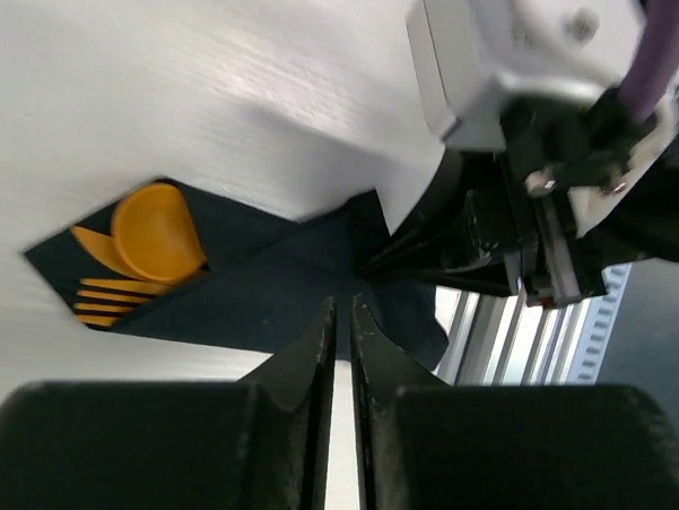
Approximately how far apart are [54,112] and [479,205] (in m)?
0.17

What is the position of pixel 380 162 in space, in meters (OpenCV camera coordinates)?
(0.024, -0.055, 0.259)

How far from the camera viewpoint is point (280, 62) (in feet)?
0.73

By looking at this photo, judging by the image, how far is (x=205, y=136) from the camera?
0.694 ft

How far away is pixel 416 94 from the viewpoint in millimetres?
263

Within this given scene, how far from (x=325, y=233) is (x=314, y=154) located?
4.3 centimetres

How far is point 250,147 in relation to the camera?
222mm

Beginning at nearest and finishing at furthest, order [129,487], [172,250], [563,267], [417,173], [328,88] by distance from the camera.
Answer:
[129,487] < [563,267] < [172,250] < [328,88] < [417,173]

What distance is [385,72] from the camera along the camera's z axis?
25.1 cm

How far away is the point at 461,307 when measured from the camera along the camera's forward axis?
305mm

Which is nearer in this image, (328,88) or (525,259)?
(525,259)

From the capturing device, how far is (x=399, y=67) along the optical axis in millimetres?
255

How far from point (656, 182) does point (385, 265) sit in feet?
0.41

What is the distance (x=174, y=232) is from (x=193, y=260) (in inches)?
0.65

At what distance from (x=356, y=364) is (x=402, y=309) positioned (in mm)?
169

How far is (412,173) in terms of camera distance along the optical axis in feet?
0.89

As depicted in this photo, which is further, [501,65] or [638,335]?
[638,335]

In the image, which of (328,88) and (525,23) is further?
(328,88)

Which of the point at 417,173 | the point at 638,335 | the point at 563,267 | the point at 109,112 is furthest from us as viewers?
the point at 638,335

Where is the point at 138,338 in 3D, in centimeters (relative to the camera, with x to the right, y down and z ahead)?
(-9.7, 4.0, 21.1)

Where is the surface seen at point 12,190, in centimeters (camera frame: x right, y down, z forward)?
(-13.3, -2.6, 17.9)

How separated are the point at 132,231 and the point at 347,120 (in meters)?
0.13

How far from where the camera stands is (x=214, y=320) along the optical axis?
225mm
